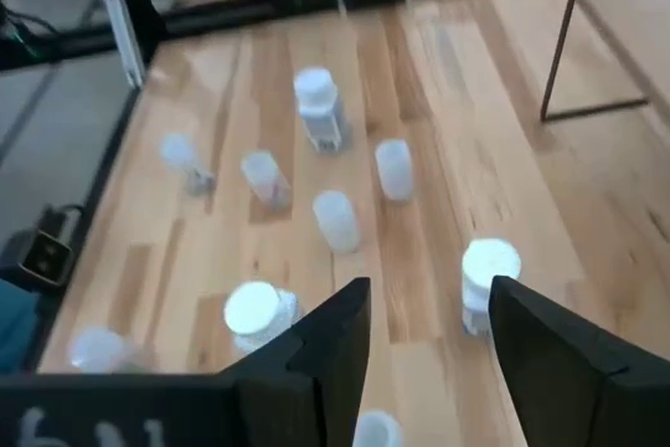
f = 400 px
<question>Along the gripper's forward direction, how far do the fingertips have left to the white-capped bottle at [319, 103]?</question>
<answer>That'd be 337 millimeters.</answer>
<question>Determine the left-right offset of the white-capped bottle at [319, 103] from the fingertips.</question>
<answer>Close to 89 millimeters to the left.</answer>
